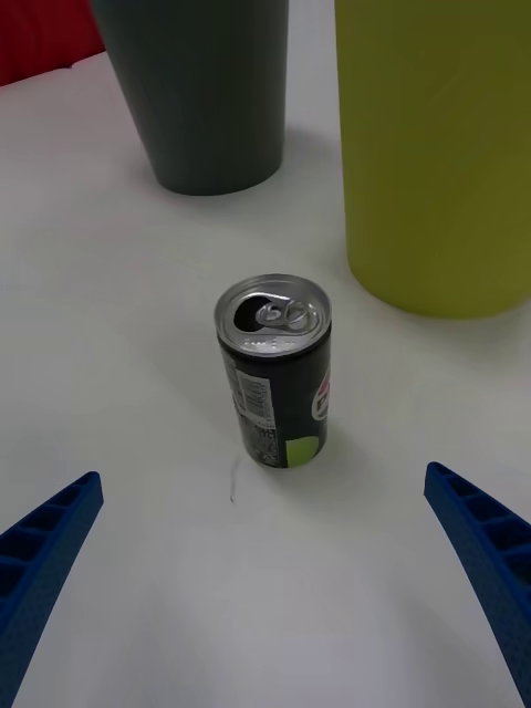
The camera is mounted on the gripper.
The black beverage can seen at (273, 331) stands 97 millimeters high.
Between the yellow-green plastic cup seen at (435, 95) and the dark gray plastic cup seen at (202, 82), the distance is 249 millimeters.
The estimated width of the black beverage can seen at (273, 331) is 47 millimeters.
